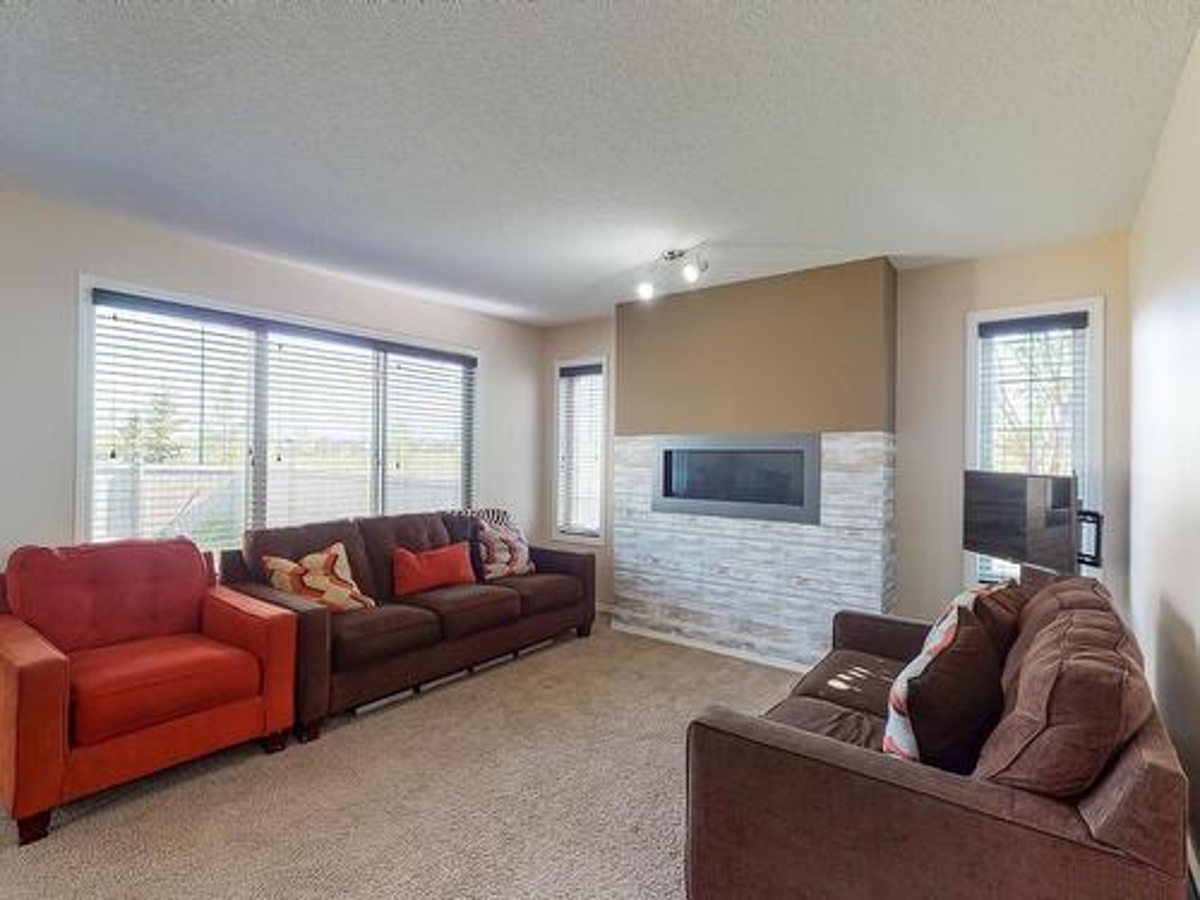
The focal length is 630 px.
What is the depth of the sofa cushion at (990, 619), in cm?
210.9
